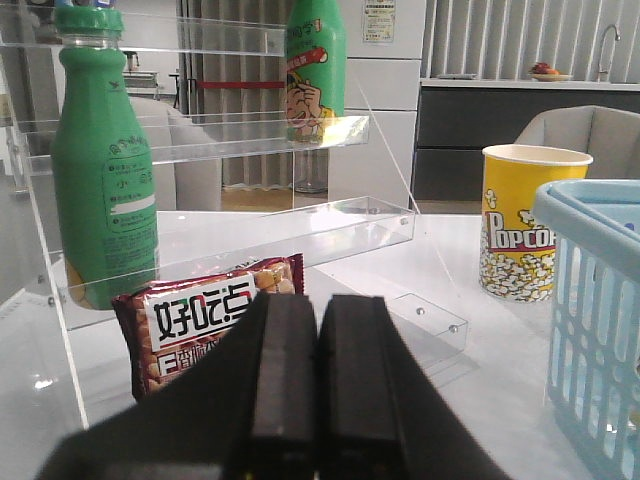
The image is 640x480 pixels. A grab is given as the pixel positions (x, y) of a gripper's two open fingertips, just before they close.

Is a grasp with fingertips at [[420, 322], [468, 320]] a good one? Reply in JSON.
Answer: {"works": false, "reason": "misses"}

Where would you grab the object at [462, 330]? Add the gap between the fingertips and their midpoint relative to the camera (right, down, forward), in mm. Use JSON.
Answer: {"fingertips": [[442, 340], [469, 336]], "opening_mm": 32, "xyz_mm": [140, 124, 509]}

